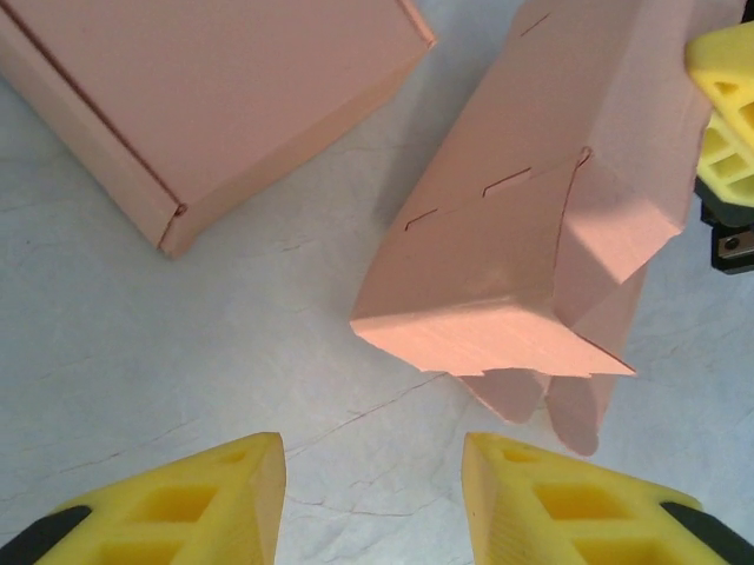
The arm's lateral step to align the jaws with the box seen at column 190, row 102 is 5.9 cm left.
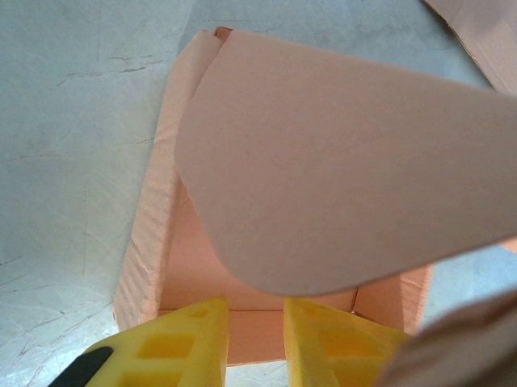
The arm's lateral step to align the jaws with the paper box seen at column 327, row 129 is 1.5 cm right.
